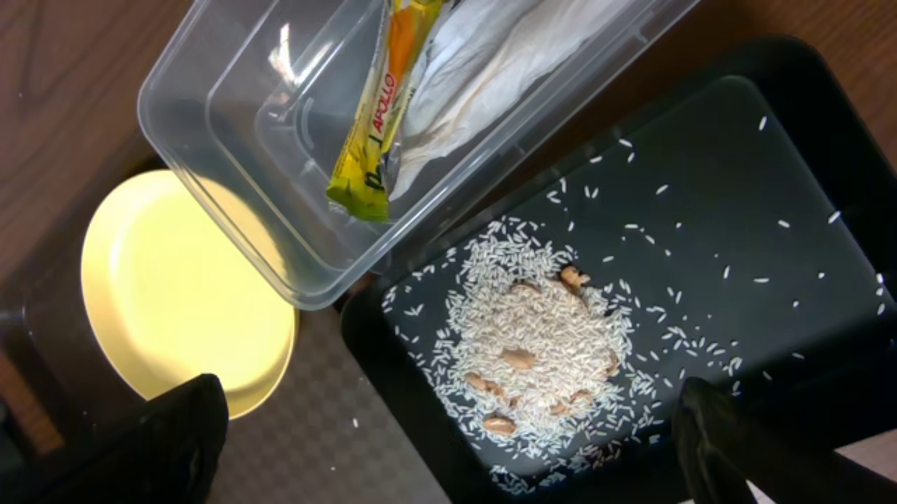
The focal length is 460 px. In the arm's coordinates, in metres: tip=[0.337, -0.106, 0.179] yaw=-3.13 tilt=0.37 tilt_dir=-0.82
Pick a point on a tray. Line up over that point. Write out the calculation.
Tray: at (751, 175)
Where the gripper would land: (524, 260)
Error right in the image ≈ 0.116 m
Error up in the image ≈ 0.051 m
Image right, in the arm's axes = (cos(yaw), sin(yaw)) = (cos(-3.13), sin(-3.13)) = (-1.000, -0.012)
Image up, in the arm's axes = (-sin(yaw), cos(yaw)) = (0.012, -1.000)
Move = error right × image right + error up × image up = 0.116 × (-1.000, -0.012) + 0.051 × (0.012, -1.000) = (-0.115, -0.052) m
Goal = tip + move = (0.337, -0.106) + (-0.115, -0.052) = (0.222, -0.158) m
Distance to move = √((-0.115)² + (-0.052)²) = 0.126 m
Lined up already (within 0.02 m)? 0.126 ≥ 0.02, so no
